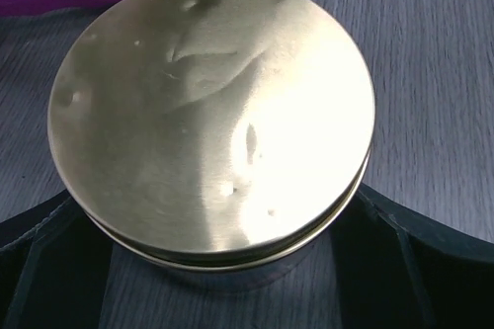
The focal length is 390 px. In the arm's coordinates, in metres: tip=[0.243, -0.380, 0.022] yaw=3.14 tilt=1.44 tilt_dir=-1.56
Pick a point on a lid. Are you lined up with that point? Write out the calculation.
Lid: at (211, 102)
Spot straight below the gripper: (225, 179)
Gap right in the picture: about 0.005 m (measured in the arm's xy plane; from this camera angle, the point appears left of the landing spot)
Gap up in the picture: about -0.009 m (measured in the arm's xy plane; from this camera angle, the point appears above the landing spot)
Picture right, in the arm's axes = (cos(yaw), sin(yaw)) = (cos(3.14), sin(3.14)) = (-1.000, 0.002)
Picture up, in the arm's axes = (-sin(yaw), cos(yaw)) = (-0.002, -1.000)
Move = gap right * picture right + gap up * picture up = 0.005 * (-1.000, 0.002) + (-0.009) * (-0.002, -1.000) = (-0.005, 0.009) m
Goal = tip + move = (0.243, -0.380) + (-0.005, 0.009) = (0.238, -0.371) m
Distance to move = sqrt((-0.005)^2 + 0.009^2) = 0.010 m
Lined up (within 0.02 m)? 0.010 < 0.02, so yes
